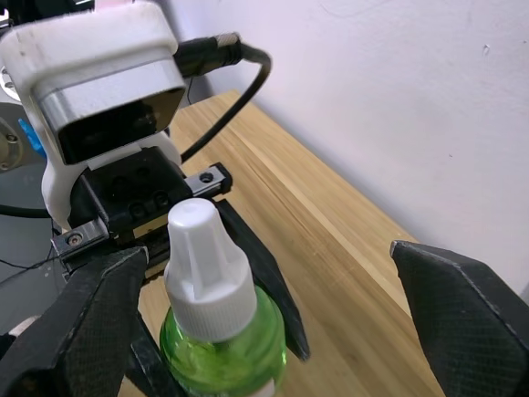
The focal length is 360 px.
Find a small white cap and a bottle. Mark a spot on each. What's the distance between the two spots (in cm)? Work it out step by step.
Small white cap: pixel (207, 277), depth: about 9.3 cm
Bottle: pixel (221, 335), depth: about 10.0 cm
Difference in the image plane: about 1.7 cm
Depth difference = 10.0 - 9.3 = 0.7 cm
Straight-line distance = sqrt(difference in the image plane^2 + depth difference^2) = sqrt(1.7^2 + 0.7^2) = 1.8 cm
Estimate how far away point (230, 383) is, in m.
0.105
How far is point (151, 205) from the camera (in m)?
0.134
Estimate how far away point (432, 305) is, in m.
0.081
